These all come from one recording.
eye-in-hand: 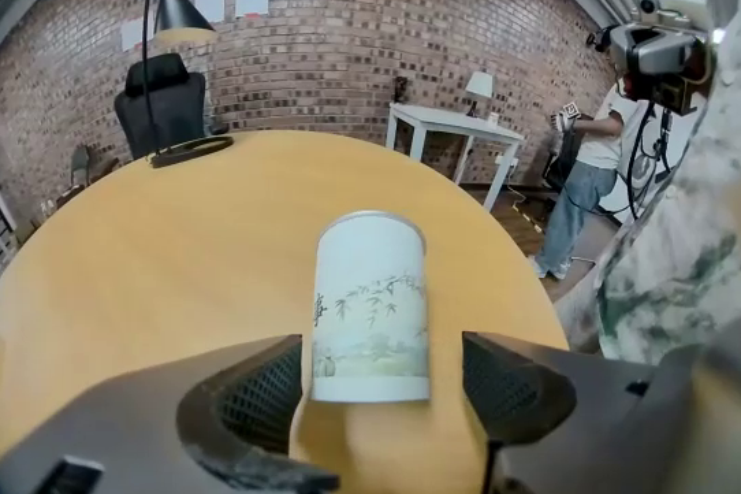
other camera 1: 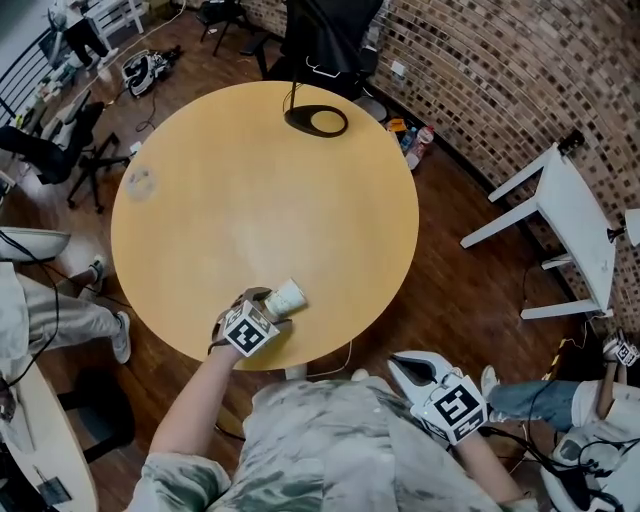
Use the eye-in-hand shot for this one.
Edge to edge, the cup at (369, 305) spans 5.6 centimeters.
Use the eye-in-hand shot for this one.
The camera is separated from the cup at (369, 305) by 8.9 centimeters.
